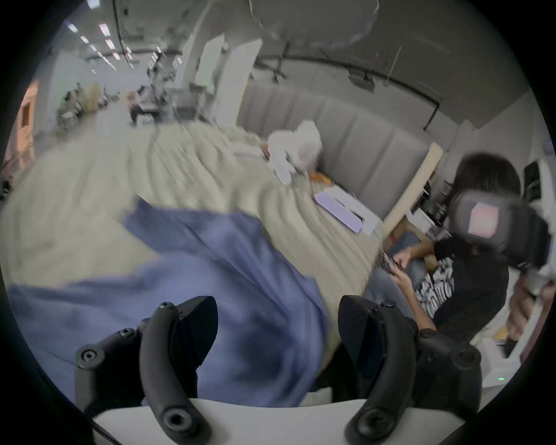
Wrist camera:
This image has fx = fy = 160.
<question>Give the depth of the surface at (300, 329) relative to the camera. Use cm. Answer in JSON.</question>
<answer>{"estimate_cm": 17.6}</answer>
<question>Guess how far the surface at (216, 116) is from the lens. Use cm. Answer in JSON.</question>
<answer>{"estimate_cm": 278.0}</answer>
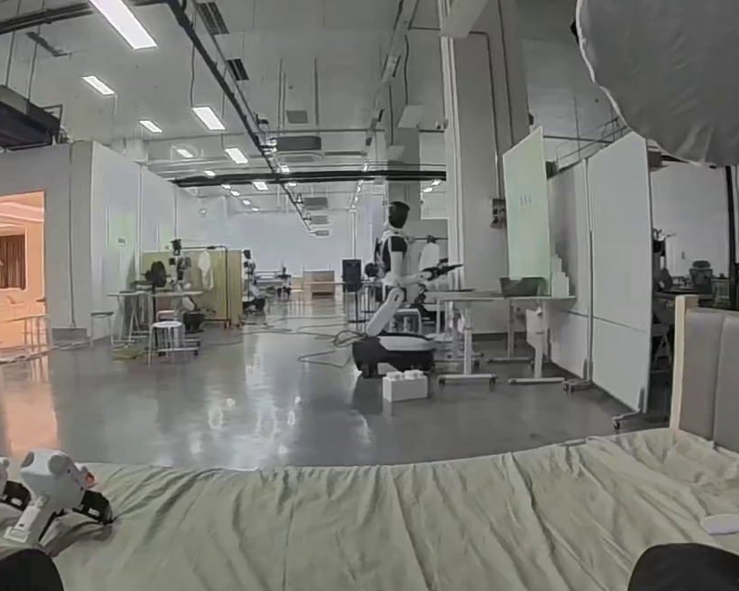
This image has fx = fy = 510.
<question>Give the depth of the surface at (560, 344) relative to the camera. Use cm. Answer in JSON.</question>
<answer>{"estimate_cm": 429.0}</answer>
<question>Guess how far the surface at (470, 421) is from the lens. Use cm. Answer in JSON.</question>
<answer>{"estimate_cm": 309.5}</answer>
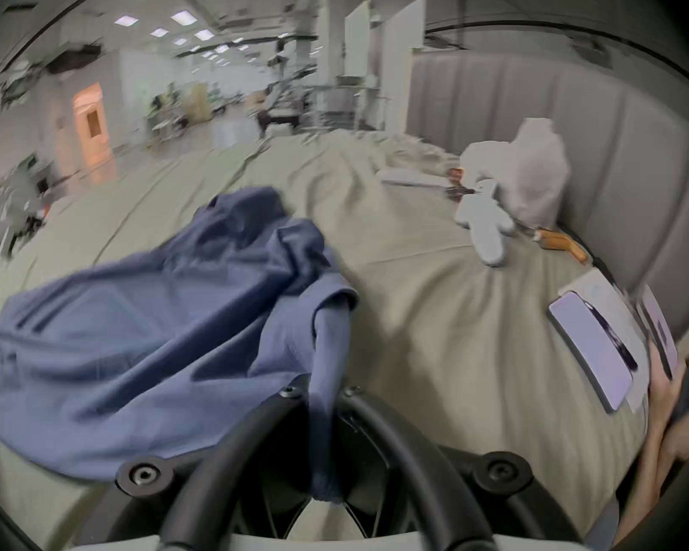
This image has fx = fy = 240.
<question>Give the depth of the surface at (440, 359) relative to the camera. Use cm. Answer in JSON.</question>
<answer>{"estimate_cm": 18.6}</answer>
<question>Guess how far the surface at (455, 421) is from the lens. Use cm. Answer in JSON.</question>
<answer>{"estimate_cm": 14.7}</answer>
